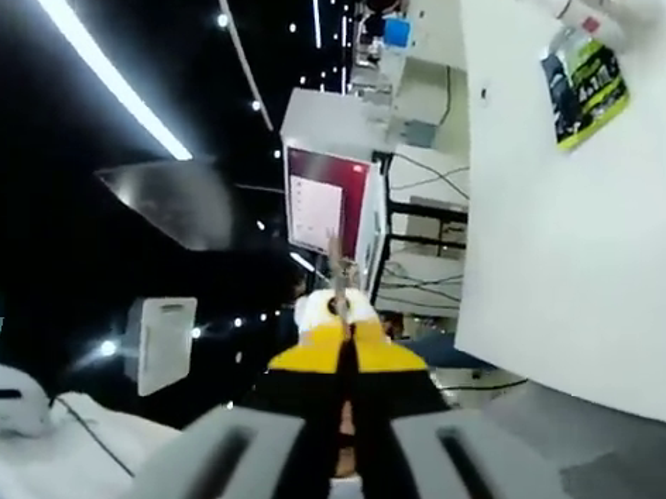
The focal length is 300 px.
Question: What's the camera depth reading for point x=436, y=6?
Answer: around 6.0 feet

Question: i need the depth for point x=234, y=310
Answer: around 14.7 feet

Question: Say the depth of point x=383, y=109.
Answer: around 12.7 feet

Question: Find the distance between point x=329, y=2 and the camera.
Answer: around 13.6 feet

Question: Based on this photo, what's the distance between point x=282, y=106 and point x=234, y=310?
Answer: around 12.1 feet

